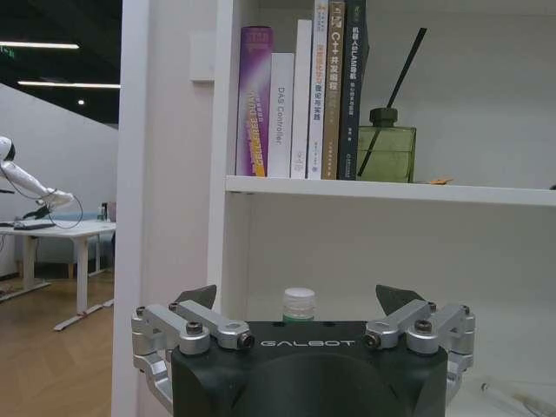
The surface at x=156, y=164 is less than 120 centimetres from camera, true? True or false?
true
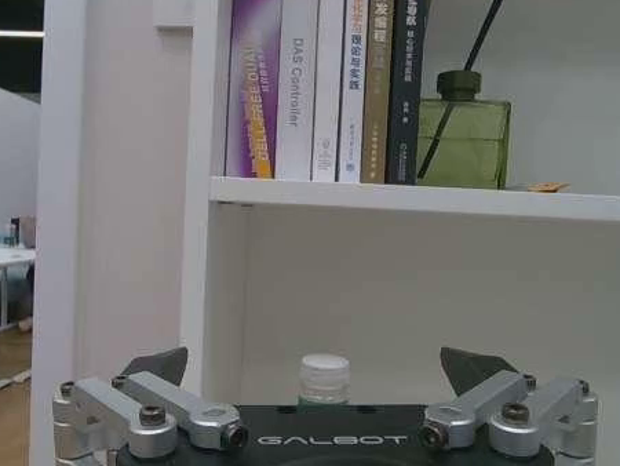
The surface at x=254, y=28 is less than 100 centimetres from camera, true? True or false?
true
